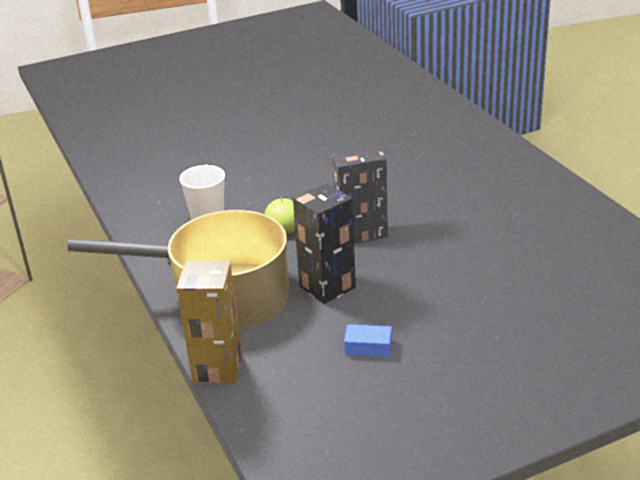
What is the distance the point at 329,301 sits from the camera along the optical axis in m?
1.719

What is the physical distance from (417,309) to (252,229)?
330mm

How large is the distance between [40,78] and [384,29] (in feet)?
3.886

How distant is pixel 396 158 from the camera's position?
6.989 feet

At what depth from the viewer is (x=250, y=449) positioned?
1437 millimetres

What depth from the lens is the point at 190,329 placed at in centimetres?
150.1

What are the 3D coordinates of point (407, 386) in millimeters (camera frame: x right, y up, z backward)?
(135, -226, -1531)

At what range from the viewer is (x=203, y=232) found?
1772mm

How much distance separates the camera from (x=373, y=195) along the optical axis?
1818 mm

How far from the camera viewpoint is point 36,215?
321.5 centimetres

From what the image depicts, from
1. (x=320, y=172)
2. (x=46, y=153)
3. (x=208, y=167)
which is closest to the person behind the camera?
(x=208, y=167)

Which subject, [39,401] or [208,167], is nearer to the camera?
[208,167]

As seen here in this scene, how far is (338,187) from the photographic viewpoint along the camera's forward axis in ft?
5.882

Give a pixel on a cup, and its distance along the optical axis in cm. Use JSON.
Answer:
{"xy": [203, 190], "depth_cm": 184.8}

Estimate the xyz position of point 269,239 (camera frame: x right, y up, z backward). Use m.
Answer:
(-0.090, 0.001, -1.767)

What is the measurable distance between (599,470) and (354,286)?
2.712 ft

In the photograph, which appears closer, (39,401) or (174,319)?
(174,319)

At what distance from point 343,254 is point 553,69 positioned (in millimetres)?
2512
